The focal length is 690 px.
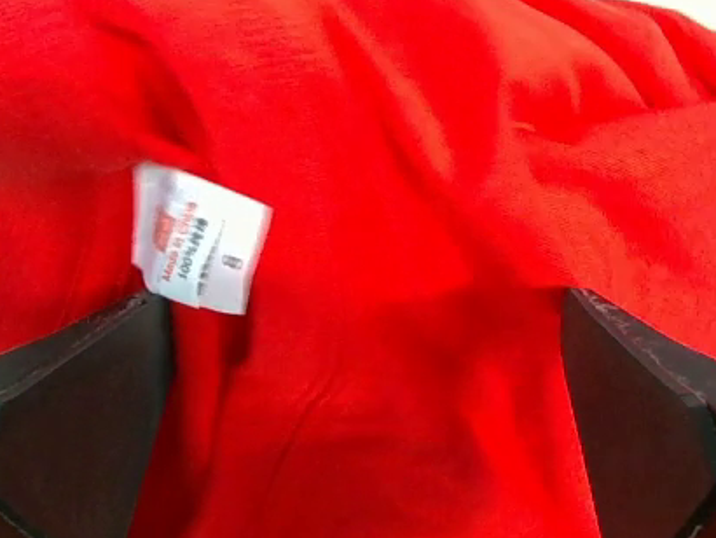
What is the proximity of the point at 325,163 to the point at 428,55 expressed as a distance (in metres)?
0.03

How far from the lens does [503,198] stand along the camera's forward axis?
5.47 inches

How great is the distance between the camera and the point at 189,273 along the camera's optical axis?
131 mm

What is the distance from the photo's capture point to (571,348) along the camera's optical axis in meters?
0.14

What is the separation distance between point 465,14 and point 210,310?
8.0 centimetres

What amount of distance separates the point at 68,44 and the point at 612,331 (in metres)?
0.10

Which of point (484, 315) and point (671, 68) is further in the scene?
point (671, 68)

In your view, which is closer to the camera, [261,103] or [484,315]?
[261,103]

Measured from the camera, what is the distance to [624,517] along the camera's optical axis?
0.357 feet

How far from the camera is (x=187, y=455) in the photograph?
0.14 metres

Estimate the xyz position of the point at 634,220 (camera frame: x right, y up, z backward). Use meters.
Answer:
(0.067, 0.012, -0.162)

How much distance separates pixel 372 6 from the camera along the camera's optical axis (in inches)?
5.53

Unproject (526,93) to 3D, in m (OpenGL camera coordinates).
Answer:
(0.038, 0.039, -0.149)

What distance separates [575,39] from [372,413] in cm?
10.0

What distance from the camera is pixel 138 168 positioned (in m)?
0.13

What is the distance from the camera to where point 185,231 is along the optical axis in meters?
0.13

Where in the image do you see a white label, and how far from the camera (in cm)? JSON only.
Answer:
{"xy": [199, 262], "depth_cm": 13.1}

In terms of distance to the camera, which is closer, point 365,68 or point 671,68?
point 365,68
